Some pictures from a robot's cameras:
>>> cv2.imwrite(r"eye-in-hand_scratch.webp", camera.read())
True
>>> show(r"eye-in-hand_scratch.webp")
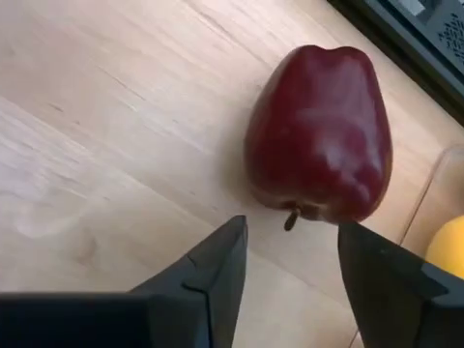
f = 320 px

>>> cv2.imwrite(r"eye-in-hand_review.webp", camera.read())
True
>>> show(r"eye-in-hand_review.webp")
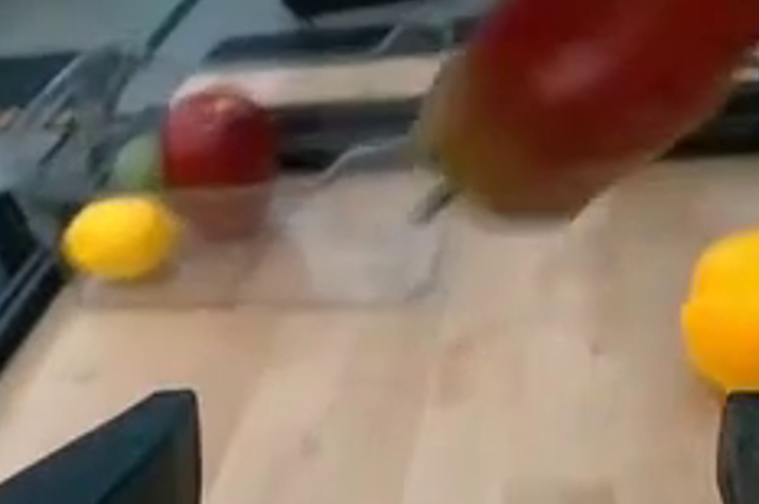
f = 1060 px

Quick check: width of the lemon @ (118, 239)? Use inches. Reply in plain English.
I'd estimate 2.0 in.
